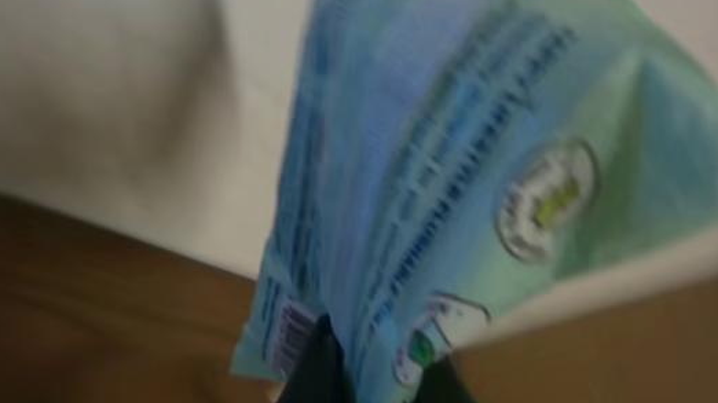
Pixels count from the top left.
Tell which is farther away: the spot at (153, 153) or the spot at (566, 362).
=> spot at (566, 362)
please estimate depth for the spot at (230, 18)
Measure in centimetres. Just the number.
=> 18
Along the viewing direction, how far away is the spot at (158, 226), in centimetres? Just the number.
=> 29
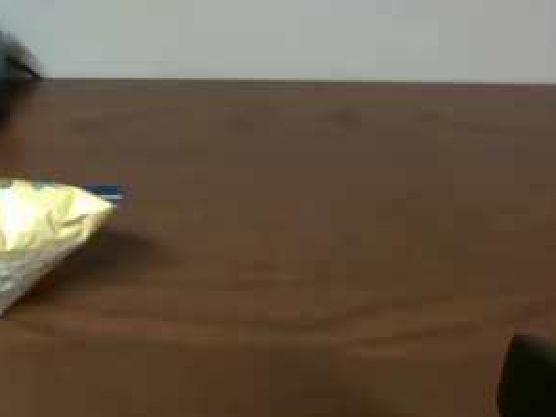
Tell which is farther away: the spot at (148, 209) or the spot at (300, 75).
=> spot at (300, 75)
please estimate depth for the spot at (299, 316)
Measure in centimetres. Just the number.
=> 34
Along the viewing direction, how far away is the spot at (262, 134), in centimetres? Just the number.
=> 51
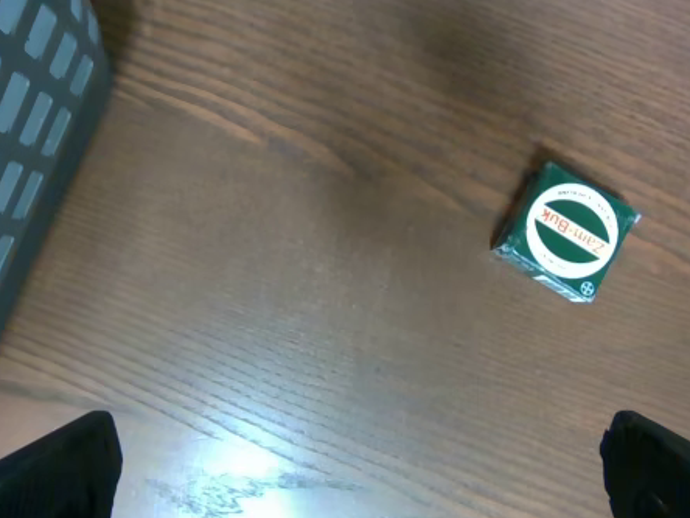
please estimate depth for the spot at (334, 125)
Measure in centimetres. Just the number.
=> 32
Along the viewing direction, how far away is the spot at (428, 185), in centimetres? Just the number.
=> 32
